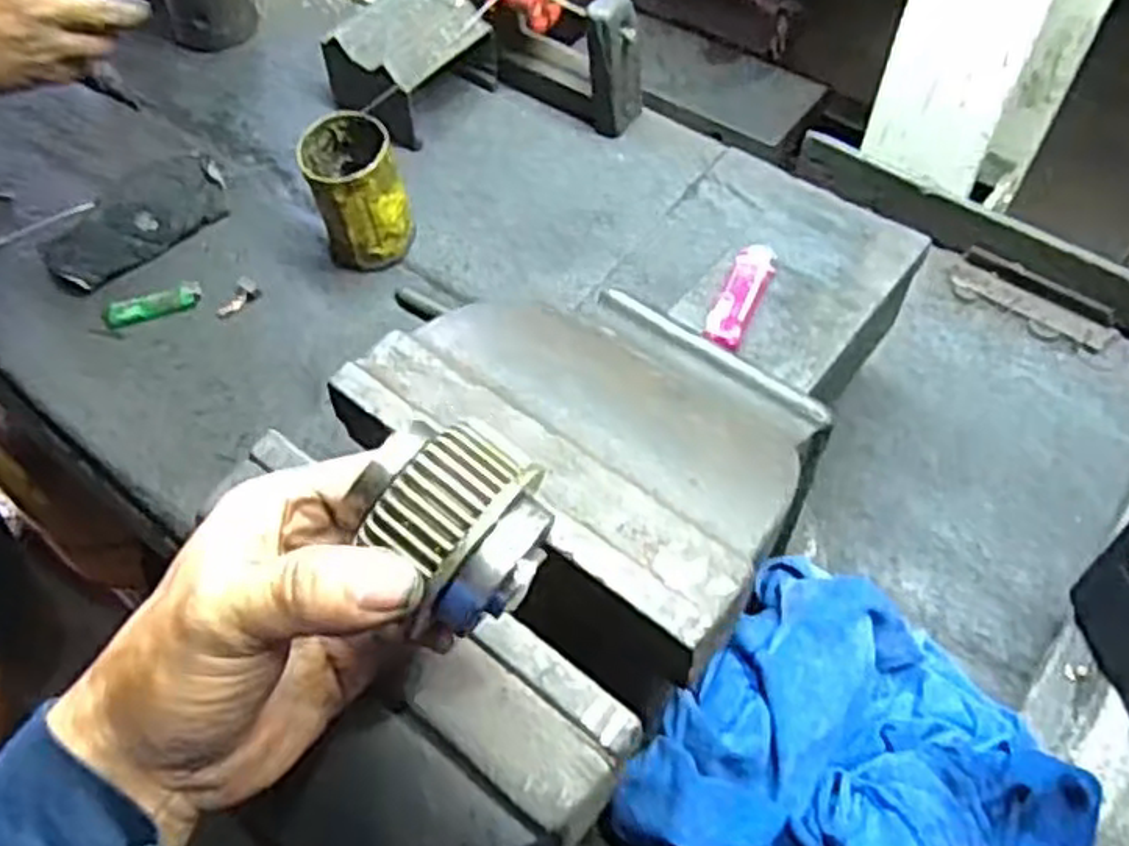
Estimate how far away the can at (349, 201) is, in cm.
82.0
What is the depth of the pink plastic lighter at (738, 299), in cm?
60.4
